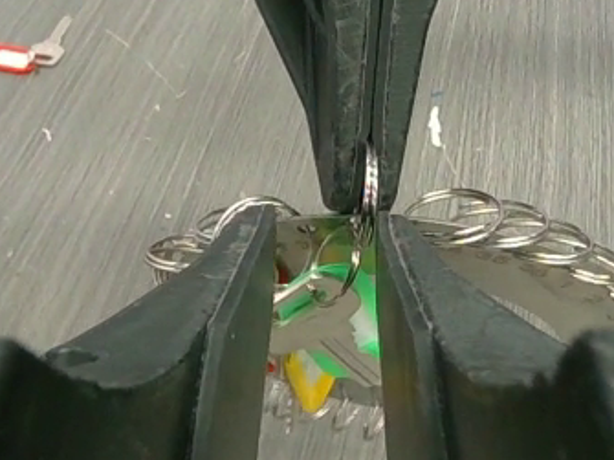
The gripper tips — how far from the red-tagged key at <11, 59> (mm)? 430
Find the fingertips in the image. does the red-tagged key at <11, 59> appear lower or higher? higher
